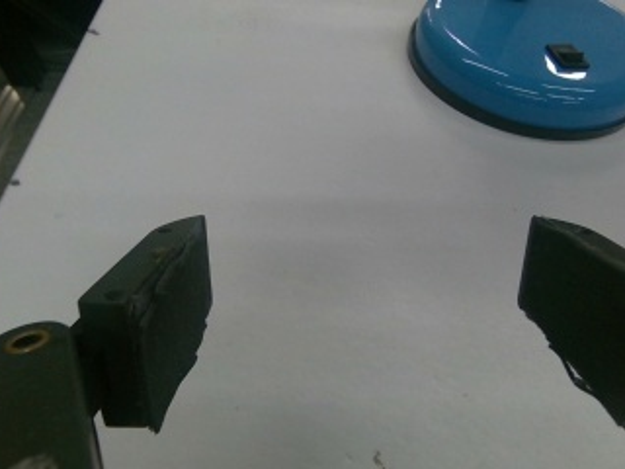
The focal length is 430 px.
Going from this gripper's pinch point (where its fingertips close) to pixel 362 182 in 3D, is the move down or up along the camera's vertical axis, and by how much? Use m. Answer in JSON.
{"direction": "up", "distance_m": 0.026}

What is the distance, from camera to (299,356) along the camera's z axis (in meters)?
0.151

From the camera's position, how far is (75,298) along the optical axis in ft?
0.527

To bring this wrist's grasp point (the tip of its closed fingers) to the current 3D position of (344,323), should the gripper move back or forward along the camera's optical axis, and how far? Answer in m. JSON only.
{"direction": "forward", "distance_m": 0.048}

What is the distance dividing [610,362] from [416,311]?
9.0 cm

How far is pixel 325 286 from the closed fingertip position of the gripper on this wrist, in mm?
60

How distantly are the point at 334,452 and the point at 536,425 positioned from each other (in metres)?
0.069

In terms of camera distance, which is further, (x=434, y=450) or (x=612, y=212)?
(x=612, y=212)

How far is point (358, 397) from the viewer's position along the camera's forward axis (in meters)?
0.143

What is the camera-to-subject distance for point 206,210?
187mm

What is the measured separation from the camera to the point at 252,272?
0.558ft

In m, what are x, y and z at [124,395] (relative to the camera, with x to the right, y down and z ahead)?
(-0.029, 0.025, 0.067)

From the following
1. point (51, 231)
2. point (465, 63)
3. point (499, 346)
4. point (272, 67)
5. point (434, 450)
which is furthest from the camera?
point (272, 67)

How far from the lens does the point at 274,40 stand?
0.266 metres

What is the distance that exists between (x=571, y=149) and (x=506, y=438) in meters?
0.157

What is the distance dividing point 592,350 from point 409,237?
108mm

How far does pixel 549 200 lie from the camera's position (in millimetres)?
198

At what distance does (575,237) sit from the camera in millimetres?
83

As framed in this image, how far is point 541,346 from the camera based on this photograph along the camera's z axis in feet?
0.512

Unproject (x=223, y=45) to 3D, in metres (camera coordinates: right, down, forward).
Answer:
(-0.054, -0.116, 0.260)

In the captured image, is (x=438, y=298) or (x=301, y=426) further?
(x=438, y=298)

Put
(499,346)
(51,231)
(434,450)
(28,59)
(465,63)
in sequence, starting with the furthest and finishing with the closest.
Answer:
(28,59) → (465,63) → (51,231) → (499,346) → (434,450)

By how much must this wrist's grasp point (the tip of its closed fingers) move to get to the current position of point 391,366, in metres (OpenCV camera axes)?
(0.016, 0.045, 0.039)

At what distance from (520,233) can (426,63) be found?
0.116m

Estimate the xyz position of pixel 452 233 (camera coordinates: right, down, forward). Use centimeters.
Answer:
(6.1, 0.0, 18.5)

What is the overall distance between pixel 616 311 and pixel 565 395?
92 mm
